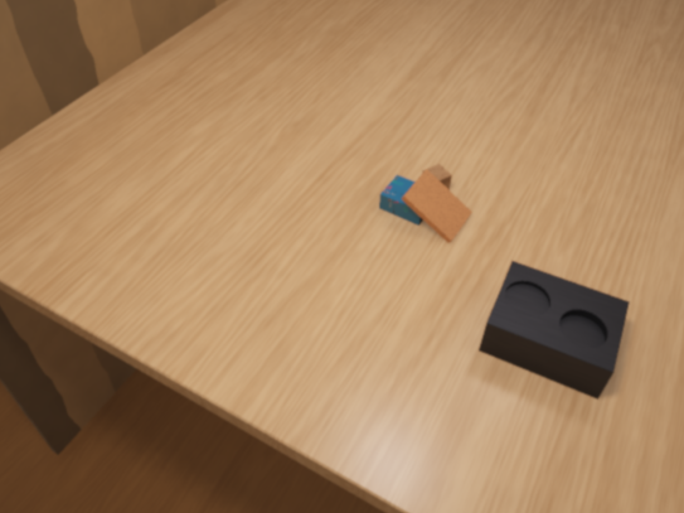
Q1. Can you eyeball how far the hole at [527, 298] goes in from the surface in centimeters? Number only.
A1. 0.7

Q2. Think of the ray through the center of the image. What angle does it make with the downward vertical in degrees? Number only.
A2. 41

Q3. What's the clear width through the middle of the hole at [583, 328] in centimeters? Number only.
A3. 5.3

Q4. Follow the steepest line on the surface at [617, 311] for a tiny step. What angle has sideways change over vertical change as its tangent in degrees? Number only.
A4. 90

